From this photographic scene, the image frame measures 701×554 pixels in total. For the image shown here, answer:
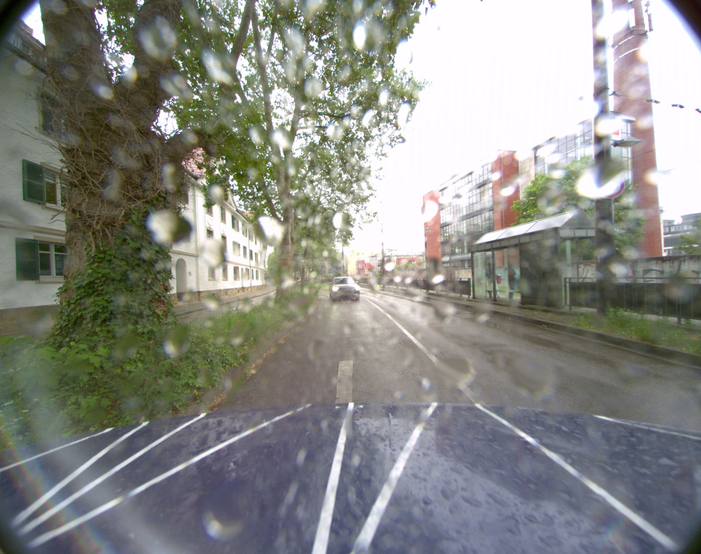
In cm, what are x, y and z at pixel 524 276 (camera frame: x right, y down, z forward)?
(617, -12, 881)

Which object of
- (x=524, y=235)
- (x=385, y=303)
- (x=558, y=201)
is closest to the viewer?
(x=524, y=235)

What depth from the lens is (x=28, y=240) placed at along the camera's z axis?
30.0ft

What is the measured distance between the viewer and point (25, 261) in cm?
897

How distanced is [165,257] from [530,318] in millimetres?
9601

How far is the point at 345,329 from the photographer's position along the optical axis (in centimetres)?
783

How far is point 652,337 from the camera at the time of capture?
451 cm

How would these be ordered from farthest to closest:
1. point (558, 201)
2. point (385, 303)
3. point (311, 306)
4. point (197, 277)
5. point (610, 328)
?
point (558, 201)
point (197, 277)
point (385, 303)
point (311, 306)
point (610, 328)

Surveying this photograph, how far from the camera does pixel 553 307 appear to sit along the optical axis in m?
7.90

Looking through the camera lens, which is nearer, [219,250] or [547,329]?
[547,329]

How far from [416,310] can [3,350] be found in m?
13.4

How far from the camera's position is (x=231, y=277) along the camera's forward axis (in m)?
26.9

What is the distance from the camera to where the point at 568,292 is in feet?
24.2

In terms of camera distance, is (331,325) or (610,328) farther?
(331,325)

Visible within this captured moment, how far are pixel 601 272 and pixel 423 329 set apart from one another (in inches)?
569

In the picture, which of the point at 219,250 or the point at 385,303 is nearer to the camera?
the point at 385,303

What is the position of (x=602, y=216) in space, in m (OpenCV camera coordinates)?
(21.97, -5.54, 21.60)

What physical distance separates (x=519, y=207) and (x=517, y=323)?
25.4 metres

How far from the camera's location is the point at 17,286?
8.80 meters

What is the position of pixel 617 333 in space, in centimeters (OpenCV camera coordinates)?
(599, 121, 555)

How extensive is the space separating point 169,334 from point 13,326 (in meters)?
10.5

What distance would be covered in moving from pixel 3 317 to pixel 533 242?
18260 millimetres

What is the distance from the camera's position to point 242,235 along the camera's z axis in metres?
32.1
